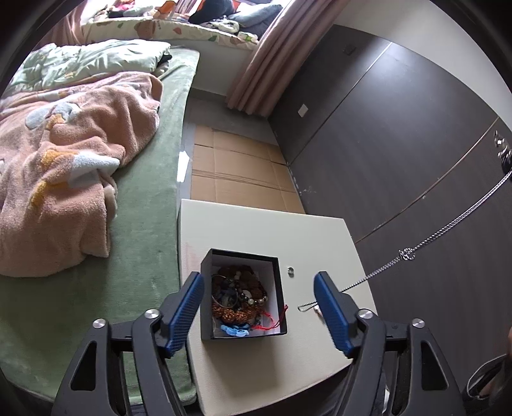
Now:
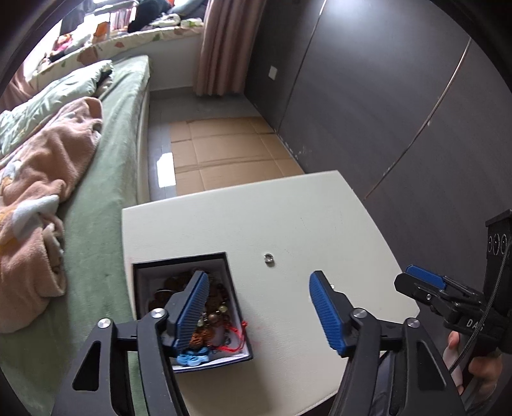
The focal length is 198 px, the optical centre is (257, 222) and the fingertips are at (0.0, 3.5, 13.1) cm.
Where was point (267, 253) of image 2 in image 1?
[290, 266]
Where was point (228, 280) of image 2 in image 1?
[274, 277]
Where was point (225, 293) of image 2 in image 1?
[262, 288]
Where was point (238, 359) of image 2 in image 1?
[277, 333]
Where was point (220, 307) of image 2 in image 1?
[263, 295]
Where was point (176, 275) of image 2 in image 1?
[228, 266]
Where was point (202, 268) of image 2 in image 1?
[250, 265]
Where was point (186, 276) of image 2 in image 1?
[235, 268]
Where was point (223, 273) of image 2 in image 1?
[266, 272]
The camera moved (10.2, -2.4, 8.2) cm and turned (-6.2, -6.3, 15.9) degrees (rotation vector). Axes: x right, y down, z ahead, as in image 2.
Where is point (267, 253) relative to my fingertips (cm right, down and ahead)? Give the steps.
Same point in image 1: (290, 266)
Lens distortion: small
Corrected for the turn = (290, 266) rotated by (6.2, 6.3, -15.9) degrees = (320, 231)
Parallax in x = 320 − 267 = 53 px
Pixels from centre = 320 − 257 = 63 px
Depth = (focal length × move right − pixels from centre × move ahead) ÷ parallax = (198 × 10.2 − 63 × 8.2) ÷ 53 = (2019.6 − 516.6) ÷ 53 = 1503 ÷ 53 = 28.4 cm
Right of the camera = (x − centre x) × depth ÷ focal length = (267 − 257) × 28.4 ÷ 198 = 1.4 cm
Down from the camera = (y − centre y) × depth ÷ focal length = (253 − 222) × 28.4 ÷ 198 = 4.4 cm
From the fingertips = (right, down, depth) − fingertips = (1.4, 4.4, 28.4) − (0.0, 3.5, 13.1) = (1.4, 0.9, 15.3) cm
Between the fingers? no
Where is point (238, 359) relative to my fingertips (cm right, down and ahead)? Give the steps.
Same point in image 1: (277, 333)
Lens distortion: too large to triangulate
Estimated depth ≈ 14.8 cm
Right of the camera ≈ -1.7 cm
Down from the camera ≈ 12.5 cm
From the fingertips = (right, down, depth) − fingertips = (-1.7, 12.5, 14.8) − (0.0, 3.5, 13.1) = (-1.7, 9.0, 1.7) cm
Between the fingers? no
